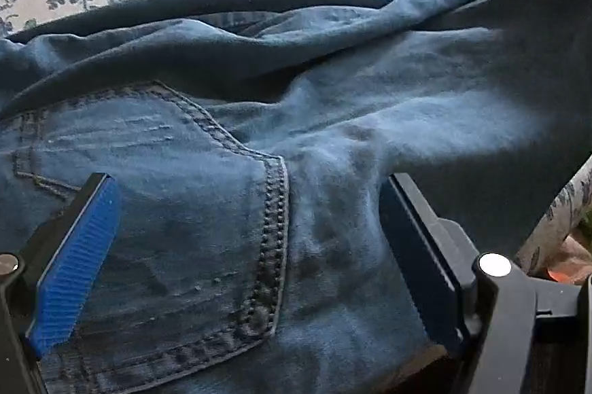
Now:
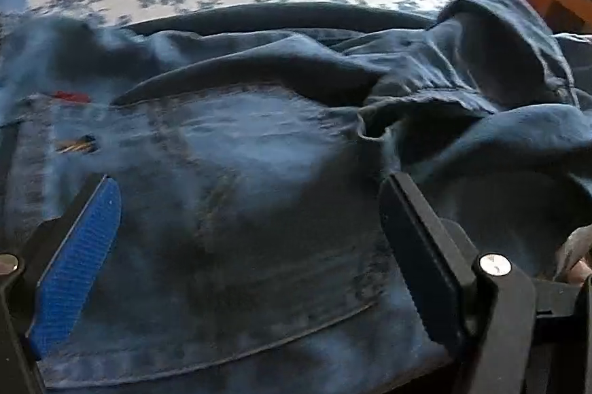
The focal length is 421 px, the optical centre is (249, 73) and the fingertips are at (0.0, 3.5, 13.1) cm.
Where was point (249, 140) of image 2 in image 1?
[111, 152]
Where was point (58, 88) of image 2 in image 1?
out of view
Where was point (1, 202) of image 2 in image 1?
out of view
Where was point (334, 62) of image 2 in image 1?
[231, 47]
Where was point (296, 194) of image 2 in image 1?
[167, 210]
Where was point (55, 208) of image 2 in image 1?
out of view
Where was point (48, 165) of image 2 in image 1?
out of view
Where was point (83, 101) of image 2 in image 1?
out of view
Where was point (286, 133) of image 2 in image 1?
[158, 140]
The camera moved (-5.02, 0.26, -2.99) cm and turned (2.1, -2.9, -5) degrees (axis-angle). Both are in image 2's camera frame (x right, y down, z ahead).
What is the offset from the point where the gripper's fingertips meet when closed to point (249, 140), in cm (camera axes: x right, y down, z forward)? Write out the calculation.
In image 1: (111, 152)
Lens distortion: small
With the camera's turn undone = (111, 152) rotated by (-2.1, 2.9, 5) degrees = (126, 155)
Parallax in x = 126 − 249 = -123 px
Pixels from centre = 126 − 249 = -123 px
Depth = (focal length × move right − pixels from centre × move ahead) ÷ parallax = (421 × (-5.02) − (-123) × (-2.99)) ÷ (-123) = (-2113.42 − 367.77) ÷ (-123) = -2481.19 ÷ (-123) = 20.2 cm
Right of the camera = (x − centre x) × depth ÷ focal length = (249 − 249) × 20.2 ÷ 421 = 0.0 cm
Down from the camera = (y − centre y) × depth ÷ focal length = (140 − 73) × 20.2 ÷ 421 = 3.2 cm
Offset = (right, down, depth) − fingertips = (0.0, 3.2, 20.2) − (0.0, 3.5, 13.1) = (0.0, -0.3, 7.1) cm
Between the fingers? no
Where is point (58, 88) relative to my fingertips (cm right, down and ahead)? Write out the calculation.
In image 1: out of view, so can't triangulate
Depth by eye ≈ 21.8 cm
Right of the camera ≈ -10.6 cm
Down from the camera ≈ 0.9 cm
Offset = (right, down, depth) − fingertips = (-10.6, 0.9, 21.8) − (0.0, 3.5, 13.1) = (-10.6, -2.6, 8.7) cm
Between the fingers? no
